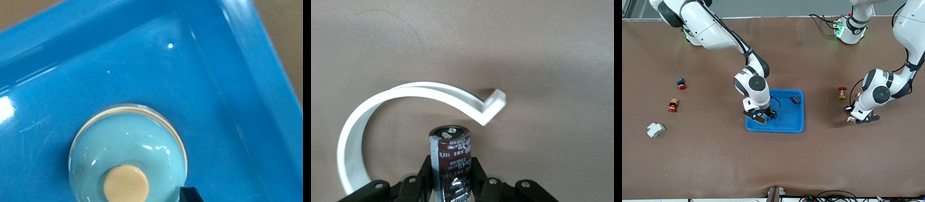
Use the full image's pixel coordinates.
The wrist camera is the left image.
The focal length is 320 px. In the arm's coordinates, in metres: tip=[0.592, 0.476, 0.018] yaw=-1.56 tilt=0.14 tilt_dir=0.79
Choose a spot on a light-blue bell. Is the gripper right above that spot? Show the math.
Light-blue bell: pixel (127, 179)
Where the gripper would land: (86, 194)
Offset right in the picture ≈ 0.021 m
Offset up in the picture ≈ 0.016 m
Picture right, in the arm's axes = (cos(yaw), sin(yaw)) = (cos(-1.56), sin(-1.56)) = (0.011, -1.000)
Picture up, in the arm's axes = (-sin(yaw), cos(yaw)) = (1.000, 0.011)
Move = offset right × picture right + offset up × picture up = 0.021 × (0.011, -1.000) + 0.016 × (1.000, 0.011) = (0.016, -0.021) m
Goal = tip + move = (0.592, 0.476) + (0.016, -0.021) = (0.608, 0.455) m
Length of the move = √(0.016² + (-0.021)²) = 0.026 m
Lined up (within 0.02 m)? 0.026 ≥ 0.02, so no
